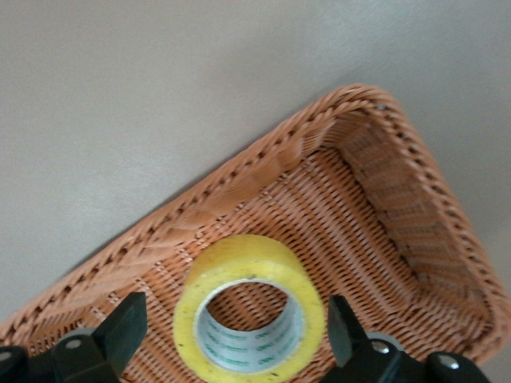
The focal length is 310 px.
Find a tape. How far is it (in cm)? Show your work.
Pixel: (270, 353)
Opposite edges: (176, 308), (322, 308)
Span in pixels = 322 - 176 = 146 px
Physical span ≈ 10.8 cm
Depth = focal length * physical span / span in pixels = 310 * 10.8 / 146 = 22.9 cm
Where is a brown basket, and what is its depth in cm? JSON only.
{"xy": [343, 183], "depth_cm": 26.9}
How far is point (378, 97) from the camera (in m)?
0.196
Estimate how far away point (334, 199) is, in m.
0.270
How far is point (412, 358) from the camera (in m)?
0.108
